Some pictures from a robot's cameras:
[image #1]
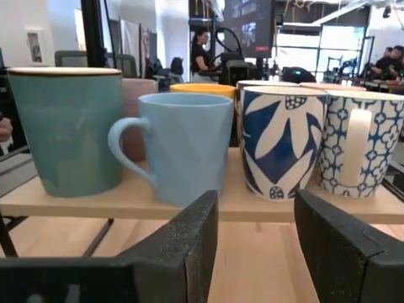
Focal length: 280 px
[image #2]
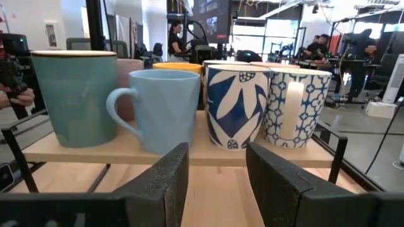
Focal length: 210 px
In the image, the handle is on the right.
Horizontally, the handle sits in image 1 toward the right.
